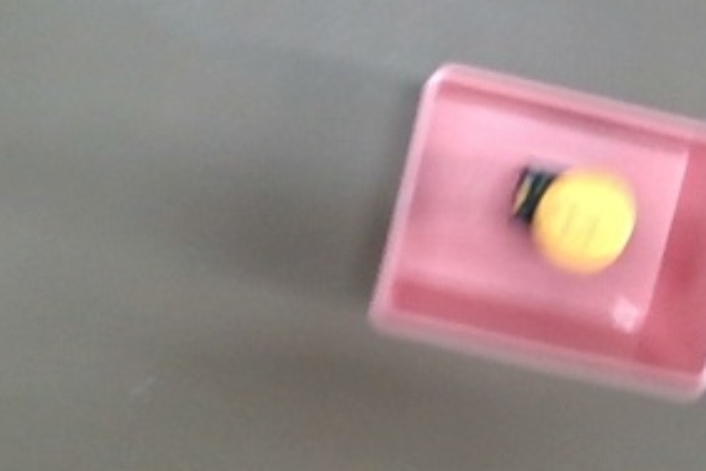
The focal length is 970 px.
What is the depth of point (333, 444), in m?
0.48
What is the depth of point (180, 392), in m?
0.47
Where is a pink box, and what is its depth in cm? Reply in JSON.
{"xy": [515, 337], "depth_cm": 42.6}
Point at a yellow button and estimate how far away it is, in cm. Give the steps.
Position in the image: (582, 220)
Edges: (532, 221), (634, 221)
Size in pixels = 634 − 532 = 102 px
Real size ≈ 4.0 cm
Depth = focal length × real size / size in pixels = 970 × 4.0 / 102 = 38.0 cm
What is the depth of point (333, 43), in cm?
46.0
